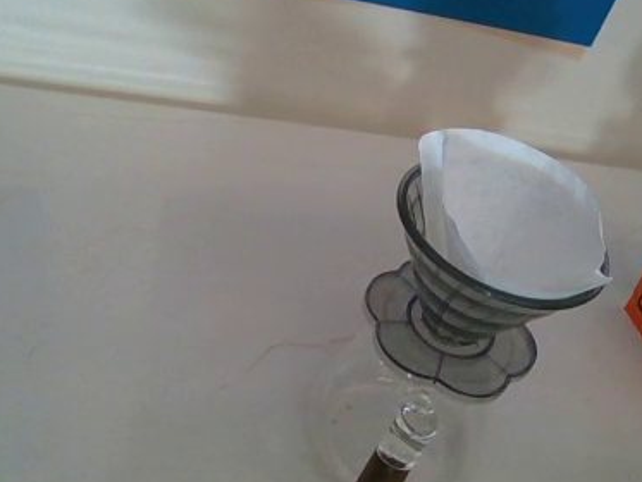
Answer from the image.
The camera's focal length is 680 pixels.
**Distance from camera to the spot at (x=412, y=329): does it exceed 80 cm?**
no

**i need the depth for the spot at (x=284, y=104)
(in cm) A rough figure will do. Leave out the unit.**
70

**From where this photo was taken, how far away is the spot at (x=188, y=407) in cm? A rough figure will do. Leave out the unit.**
42

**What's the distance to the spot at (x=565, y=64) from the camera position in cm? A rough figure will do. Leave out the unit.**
72

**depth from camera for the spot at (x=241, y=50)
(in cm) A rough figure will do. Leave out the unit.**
66

